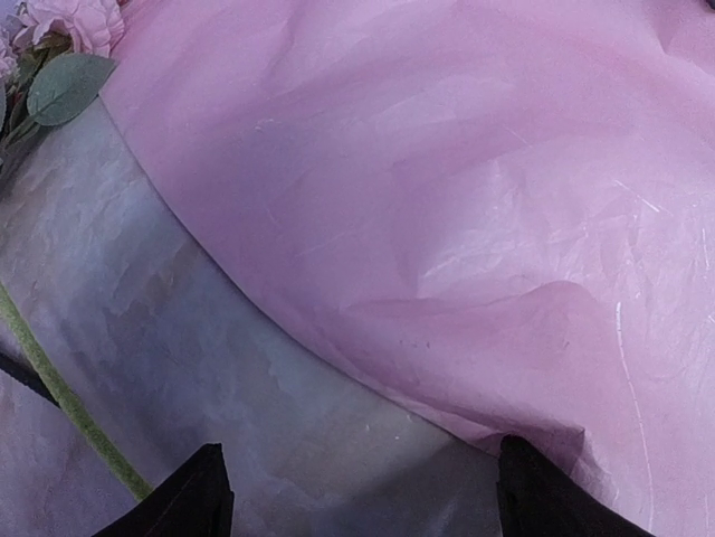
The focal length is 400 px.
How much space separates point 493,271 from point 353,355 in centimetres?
4.6

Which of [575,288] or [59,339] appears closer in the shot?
[575,288]

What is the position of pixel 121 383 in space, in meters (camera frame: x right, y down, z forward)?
(-0.086, 0.041, 0.121)

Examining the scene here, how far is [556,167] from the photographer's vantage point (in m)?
0.11

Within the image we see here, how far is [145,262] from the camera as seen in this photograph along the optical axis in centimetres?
13.1

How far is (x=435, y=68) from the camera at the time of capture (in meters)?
0.13

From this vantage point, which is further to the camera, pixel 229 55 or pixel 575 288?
pixel 229 55

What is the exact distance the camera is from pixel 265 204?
126mm

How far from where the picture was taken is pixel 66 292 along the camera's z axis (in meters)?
0.14

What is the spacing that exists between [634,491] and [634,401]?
2.8cm

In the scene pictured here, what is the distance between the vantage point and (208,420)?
0.11 metres

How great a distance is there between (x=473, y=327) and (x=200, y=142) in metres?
0.12

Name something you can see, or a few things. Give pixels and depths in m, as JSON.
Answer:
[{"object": "paper", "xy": [447, 201], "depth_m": 0.115}]

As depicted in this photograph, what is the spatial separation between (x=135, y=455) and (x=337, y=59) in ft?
0.54

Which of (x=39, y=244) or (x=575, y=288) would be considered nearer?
(x=575, y=288)

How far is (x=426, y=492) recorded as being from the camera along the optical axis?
0.316 ft

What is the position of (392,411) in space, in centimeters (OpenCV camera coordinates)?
(0.9, 3.9, 10.4)

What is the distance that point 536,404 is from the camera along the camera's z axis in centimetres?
9.6
